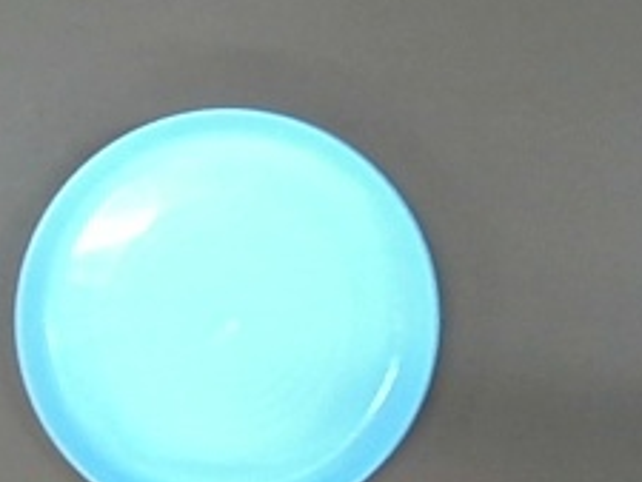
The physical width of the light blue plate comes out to 18.5 cm.
